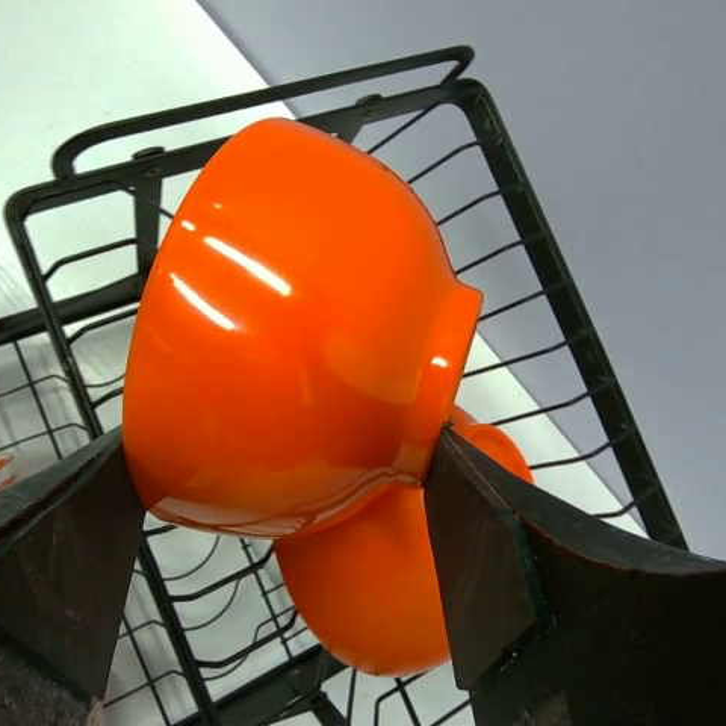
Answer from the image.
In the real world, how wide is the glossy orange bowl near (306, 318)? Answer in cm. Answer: 6.6 cm
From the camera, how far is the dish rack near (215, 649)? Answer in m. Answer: 0.398 m
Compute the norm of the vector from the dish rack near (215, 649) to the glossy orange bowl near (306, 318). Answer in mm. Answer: 356 mm
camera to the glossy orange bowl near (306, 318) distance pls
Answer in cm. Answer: 11.2 cm
